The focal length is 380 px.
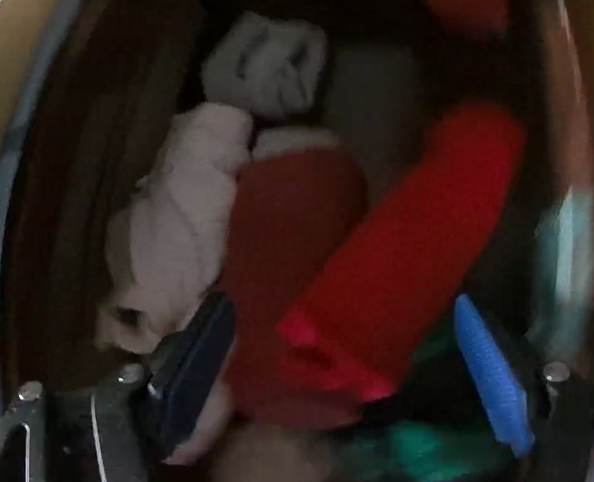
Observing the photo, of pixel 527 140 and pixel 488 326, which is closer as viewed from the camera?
pixel 488 326

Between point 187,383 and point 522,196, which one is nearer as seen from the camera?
point 187,383

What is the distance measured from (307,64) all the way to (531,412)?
0.732 feet

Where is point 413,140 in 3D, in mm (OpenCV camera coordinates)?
(66, -57, 205)

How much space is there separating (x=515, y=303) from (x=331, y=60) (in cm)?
18.4

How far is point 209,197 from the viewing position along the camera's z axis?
0.210m

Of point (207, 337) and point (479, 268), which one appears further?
point (479, 268)

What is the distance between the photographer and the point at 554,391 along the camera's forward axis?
2.44 inches

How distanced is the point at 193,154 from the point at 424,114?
138mm

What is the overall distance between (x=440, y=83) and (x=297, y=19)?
0.367 ft

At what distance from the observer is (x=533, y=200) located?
170 mm

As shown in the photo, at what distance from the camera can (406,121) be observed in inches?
8.14

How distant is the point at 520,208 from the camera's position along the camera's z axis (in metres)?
0.174

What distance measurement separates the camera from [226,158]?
21.5 cm

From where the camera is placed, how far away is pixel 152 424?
0.070 meters

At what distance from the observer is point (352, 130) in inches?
8.53

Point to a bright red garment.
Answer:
[408, 253]

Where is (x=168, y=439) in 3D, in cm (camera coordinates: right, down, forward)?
(-2.8, 4.2, 7.0)
